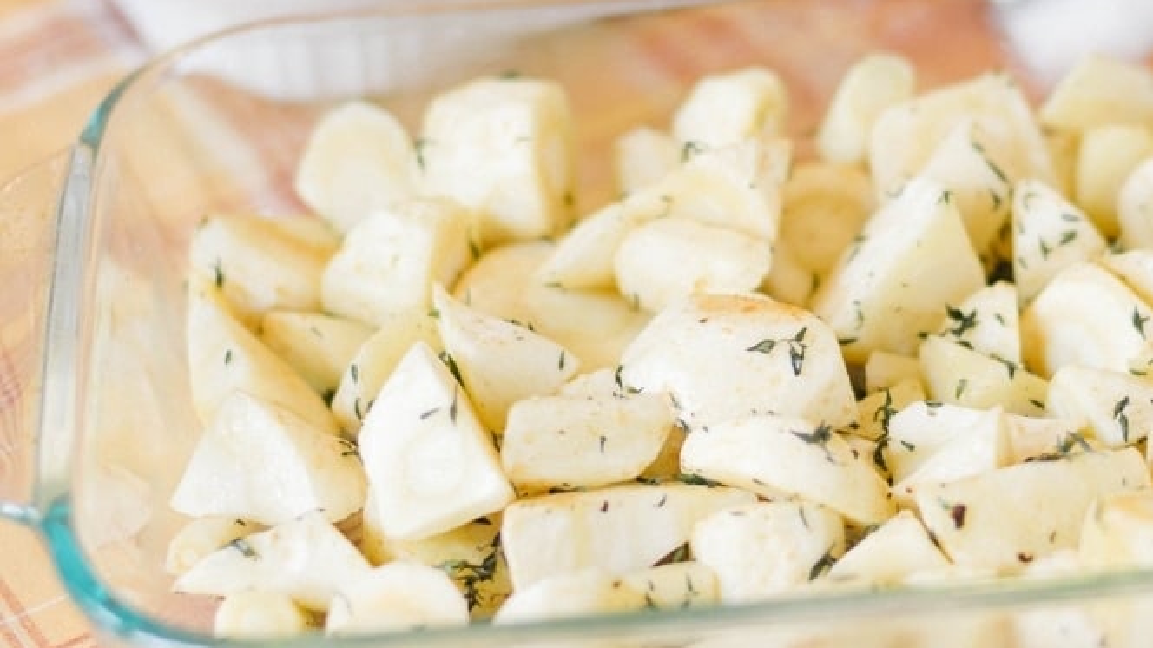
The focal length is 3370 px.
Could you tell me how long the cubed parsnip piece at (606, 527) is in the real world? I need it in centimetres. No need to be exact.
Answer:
5 cm
